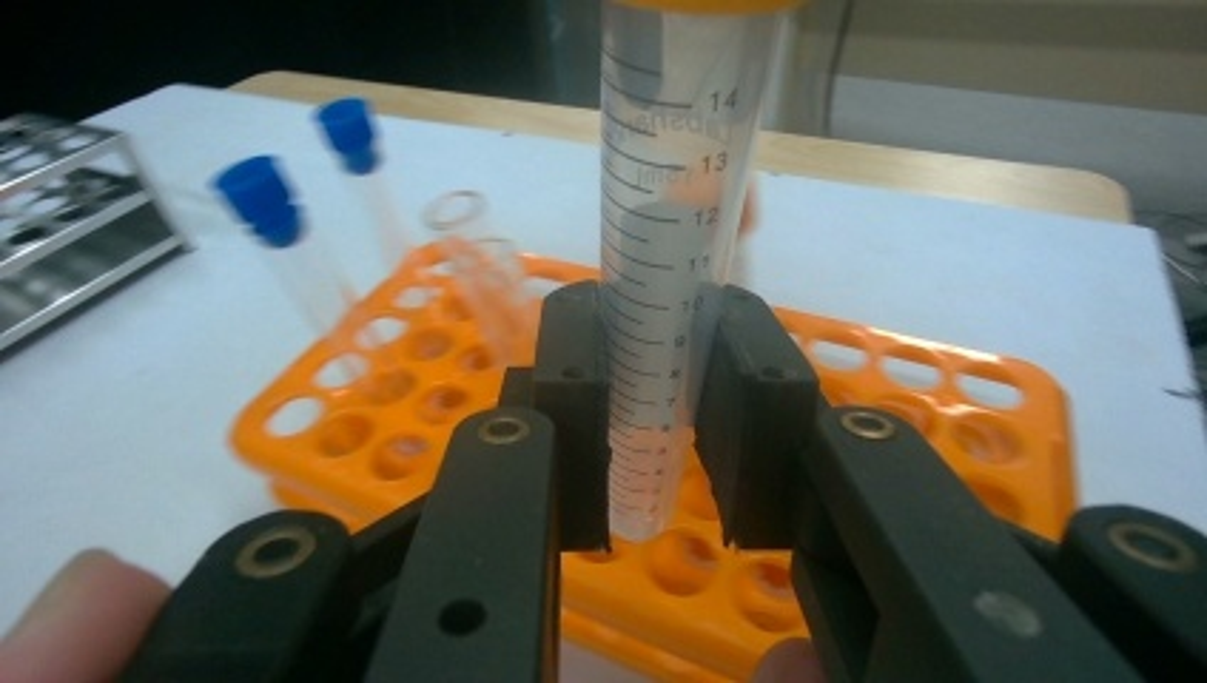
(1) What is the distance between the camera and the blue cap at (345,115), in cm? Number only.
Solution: 18.6
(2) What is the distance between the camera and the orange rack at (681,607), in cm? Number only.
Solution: 14.7
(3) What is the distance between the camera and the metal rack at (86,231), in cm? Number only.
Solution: 32.5
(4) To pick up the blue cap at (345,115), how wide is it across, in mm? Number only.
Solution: 14
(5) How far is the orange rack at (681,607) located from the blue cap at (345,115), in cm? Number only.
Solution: 16.8
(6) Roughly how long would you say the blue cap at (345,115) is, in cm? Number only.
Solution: 2.2
